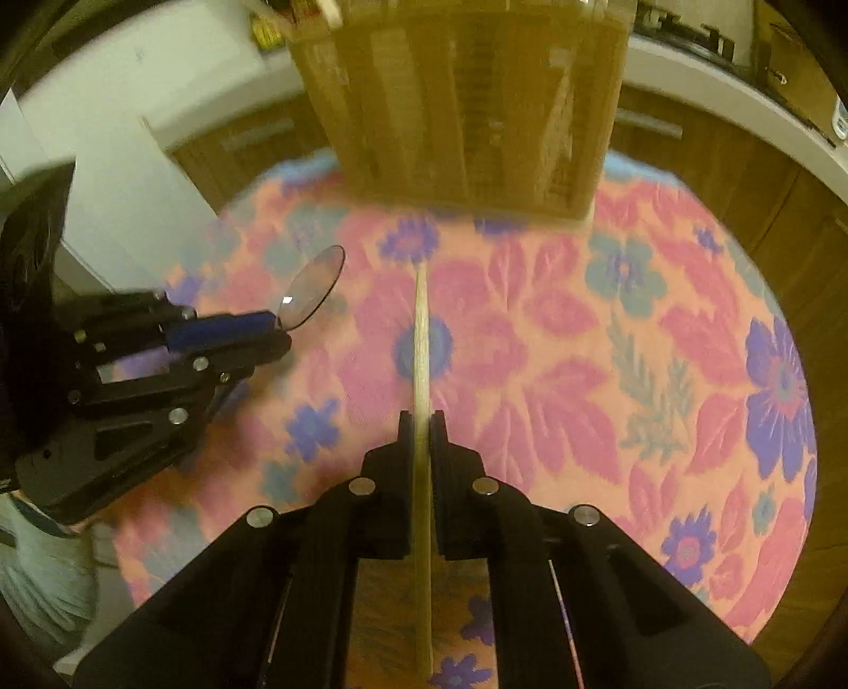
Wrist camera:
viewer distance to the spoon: 156 mm
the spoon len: 51 mm
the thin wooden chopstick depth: 156 mm
